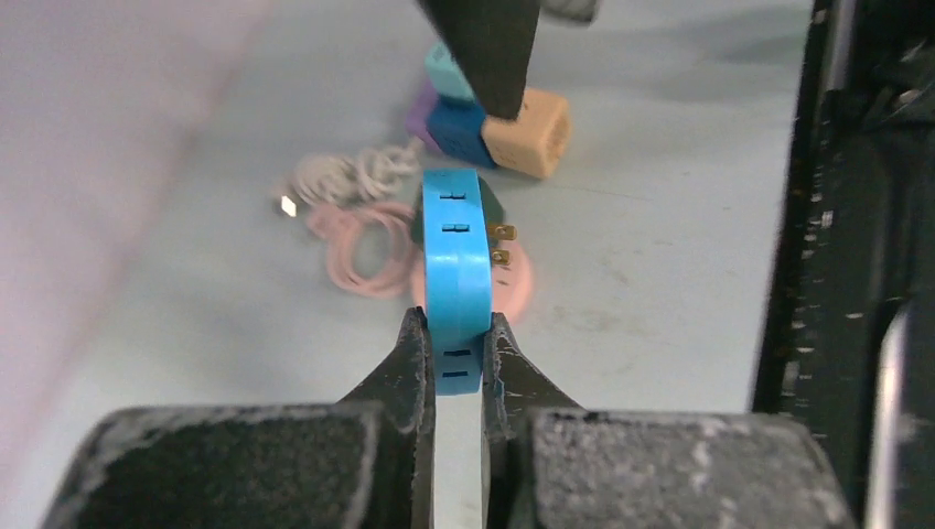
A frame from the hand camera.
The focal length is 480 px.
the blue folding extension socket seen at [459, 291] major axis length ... 2.6 in.
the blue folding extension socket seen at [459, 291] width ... 0.6 in.
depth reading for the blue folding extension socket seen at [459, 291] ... 4.6 in.
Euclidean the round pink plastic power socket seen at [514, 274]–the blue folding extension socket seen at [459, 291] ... 10.6 in.
